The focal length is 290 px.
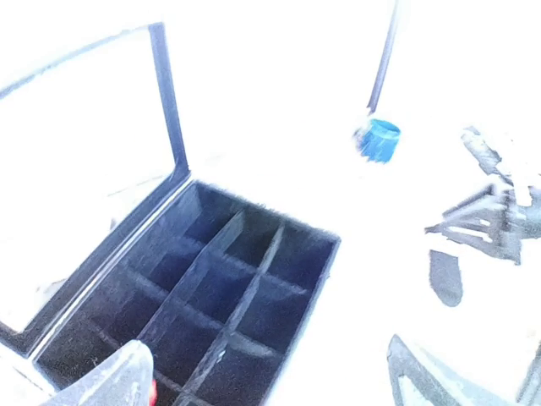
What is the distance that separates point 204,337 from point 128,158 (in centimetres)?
24.4

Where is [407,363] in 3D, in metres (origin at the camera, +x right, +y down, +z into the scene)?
(0.047, 0.051, 0.076)

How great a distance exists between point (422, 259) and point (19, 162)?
1.918ft

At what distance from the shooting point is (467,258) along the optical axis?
446 millimetres

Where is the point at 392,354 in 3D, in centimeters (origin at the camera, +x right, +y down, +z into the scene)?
(4.7, 5.5, 8.9)

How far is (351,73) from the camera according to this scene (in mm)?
714

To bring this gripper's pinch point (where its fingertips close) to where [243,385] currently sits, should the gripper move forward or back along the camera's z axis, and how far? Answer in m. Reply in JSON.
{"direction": "forward", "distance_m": 0.205}

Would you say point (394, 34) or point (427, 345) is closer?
point (427, 345)

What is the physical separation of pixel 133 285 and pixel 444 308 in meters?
0.469

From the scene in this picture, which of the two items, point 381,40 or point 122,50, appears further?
point 381,40

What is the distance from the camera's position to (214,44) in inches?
18.06

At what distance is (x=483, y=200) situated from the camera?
24.8 centimetres

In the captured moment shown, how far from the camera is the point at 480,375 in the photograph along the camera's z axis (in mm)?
293

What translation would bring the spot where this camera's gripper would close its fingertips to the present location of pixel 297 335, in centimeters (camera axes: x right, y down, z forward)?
(3.4, 8.3, 18.8)

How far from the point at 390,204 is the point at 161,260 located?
429 mm

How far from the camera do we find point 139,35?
262mm

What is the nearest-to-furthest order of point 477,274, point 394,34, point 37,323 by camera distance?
point 37,323 < point 477,274 < point 394,34

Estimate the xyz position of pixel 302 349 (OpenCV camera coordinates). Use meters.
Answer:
(0.050, 0.187, 0.339)

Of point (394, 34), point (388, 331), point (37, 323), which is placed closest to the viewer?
point (37, 323)

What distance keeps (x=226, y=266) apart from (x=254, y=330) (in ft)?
0.296

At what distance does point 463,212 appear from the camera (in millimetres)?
265

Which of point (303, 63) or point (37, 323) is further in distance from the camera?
point (303, 63)

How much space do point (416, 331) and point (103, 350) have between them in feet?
1.425

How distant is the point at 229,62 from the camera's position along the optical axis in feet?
1.644

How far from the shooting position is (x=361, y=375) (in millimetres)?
312

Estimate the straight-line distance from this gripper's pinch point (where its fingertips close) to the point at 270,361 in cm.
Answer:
22.9

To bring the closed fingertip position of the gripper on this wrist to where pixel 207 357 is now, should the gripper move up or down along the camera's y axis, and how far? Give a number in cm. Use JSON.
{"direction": "down", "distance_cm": 10.8}
